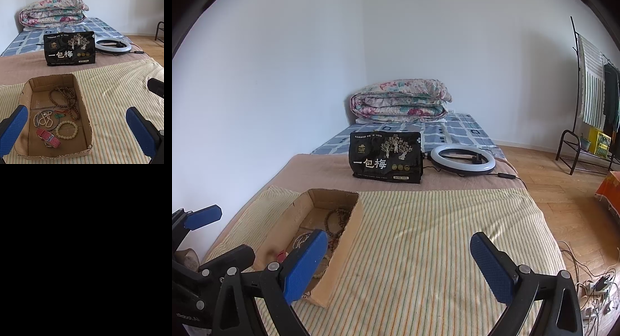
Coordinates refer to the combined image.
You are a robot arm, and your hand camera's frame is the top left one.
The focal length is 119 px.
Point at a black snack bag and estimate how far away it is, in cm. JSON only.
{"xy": [69, 48], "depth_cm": 54.3}
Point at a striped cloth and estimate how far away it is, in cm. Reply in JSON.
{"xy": [123, 90], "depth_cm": 41.3}
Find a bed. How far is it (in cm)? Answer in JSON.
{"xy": [13, 66], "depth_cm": 57.5}
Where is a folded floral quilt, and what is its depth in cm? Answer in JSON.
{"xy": [54, 11], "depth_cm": 112.0}
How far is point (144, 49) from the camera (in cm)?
144.1
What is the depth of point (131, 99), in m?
0.377
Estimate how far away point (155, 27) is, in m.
1.833
